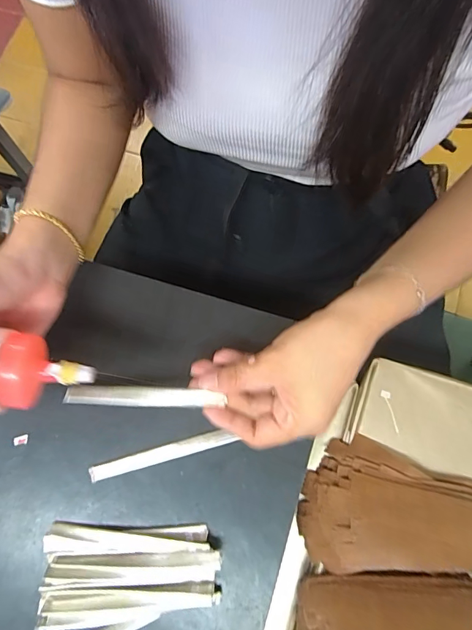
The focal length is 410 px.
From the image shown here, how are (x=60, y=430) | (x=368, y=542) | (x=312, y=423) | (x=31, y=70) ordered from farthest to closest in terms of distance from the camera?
(x=31, y=70) > (x=60, y=430) > (x=368, y=542) > (x=312, y=423)

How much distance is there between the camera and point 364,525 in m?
0.296

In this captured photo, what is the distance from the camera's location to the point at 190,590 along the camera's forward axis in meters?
0.285

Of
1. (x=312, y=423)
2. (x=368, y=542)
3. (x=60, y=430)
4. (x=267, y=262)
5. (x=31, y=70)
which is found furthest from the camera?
(x=31, y=70)

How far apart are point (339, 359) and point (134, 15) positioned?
0.216 m

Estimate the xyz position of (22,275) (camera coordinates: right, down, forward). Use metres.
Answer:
(-0.149, -0.027, 0.275)

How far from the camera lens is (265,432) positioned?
26.8cm

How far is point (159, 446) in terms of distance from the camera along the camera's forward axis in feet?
1.055

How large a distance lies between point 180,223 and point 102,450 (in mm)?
259

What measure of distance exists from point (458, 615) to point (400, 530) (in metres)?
0.062

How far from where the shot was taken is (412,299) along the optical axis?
0.277 meters

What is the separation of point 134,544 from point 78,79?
0.380 meters

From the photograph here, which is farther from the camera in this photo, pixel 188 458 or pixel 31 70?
pixel 31 70

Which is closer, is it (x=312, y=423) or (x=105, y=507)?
(x=312, y=423)

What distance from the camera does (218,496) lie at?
1.030 feet

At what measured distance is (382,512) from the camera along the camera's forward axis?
0.295 metres

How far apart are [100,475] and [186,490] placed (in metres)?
0.068

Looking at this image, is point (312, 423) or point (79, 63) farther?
point (79, 63)

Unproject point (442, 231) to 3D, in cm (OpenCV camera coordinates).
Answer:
(15.3, -6.2, 31.2)

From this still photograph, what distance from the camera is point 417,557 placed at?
0.282 metres

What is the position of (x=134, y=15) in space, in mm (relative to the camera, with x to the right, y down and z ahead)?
(-49, -143, 192)

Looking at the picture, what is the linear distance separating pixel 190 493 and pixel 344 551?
0.119 meters

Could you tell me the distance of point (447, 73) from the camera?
0.665ft
